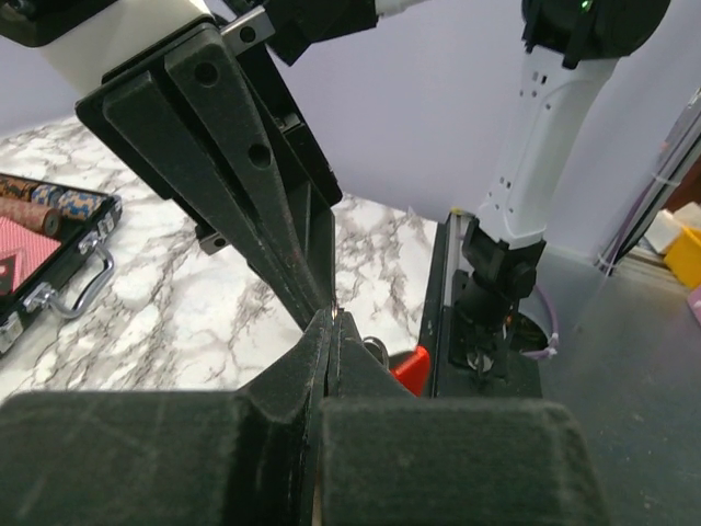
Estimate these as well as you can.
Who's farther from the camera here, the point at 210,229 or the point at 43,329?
The point at 43,329
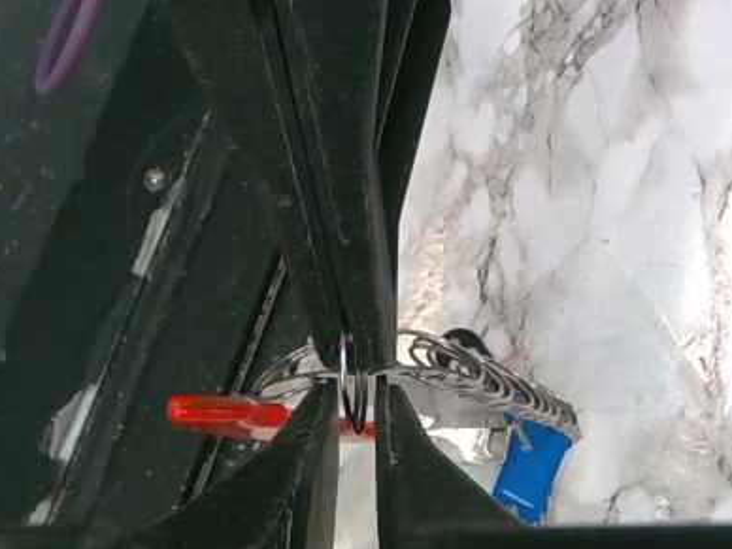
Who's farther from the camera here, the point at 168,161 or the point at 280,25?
The point at 168,161
